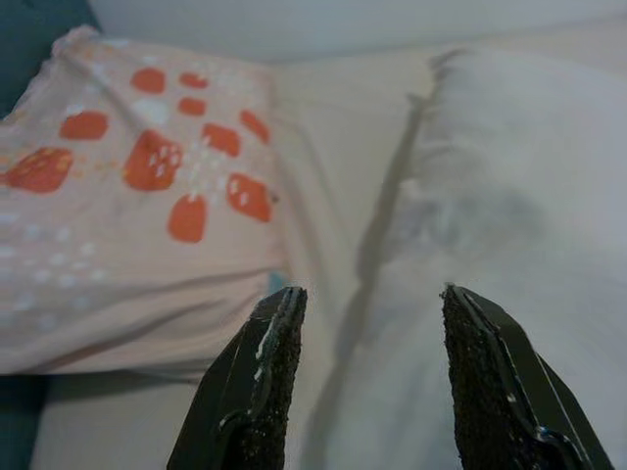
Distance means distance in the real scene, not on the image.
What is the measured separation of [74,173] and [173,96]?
19.8 cm

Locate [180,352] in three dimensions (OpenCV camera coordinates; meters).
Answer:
(-0.134, 0.112, 0.390)

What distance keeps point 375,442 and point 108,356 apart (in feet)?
0.835

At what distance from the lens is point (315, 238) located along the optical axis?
560 millimetres

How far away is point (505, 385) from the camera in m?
0.073

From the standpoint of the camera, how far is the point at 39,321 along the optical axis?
0.334m

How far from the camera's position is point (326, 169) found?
65.7 centimetres

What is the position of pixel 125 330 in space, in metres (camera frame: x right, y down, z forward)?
(-0.174, 0.084, 0.362)

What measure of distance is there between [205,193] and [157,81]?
0.233 m

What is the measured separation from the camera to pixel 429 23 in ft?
3.023

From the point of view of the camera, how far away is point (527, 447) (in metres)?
0.066

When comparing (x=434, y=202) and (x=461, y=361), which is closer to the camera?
(x=461, y=361)

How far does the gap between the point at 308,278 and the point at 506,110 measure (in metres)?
0.302

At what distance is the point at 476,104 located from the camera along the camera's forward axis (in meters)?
0.466

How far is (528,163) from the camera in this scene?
1.193 feet

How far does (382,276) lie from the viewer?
0.396 metres

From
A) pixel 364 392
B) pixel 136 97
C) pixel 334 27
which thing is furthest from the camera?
pixel 334 27

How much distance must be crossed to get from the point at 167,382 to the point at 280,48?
765mm

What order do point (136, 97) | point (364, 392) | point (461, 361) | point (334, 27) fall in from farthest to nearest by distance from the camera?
point (334, 27), point (136, 97), point (364, 392), point (461, 361)

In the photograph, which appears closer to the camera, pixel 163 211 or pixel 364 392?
pixel 364 392

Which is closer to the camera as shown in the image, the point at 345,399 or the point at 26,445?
the point at 345,399

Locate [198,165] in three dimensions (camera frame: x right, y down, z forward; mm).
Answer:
(-139, -84, 465)

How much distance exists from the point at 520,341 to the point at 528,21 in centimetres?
112.1
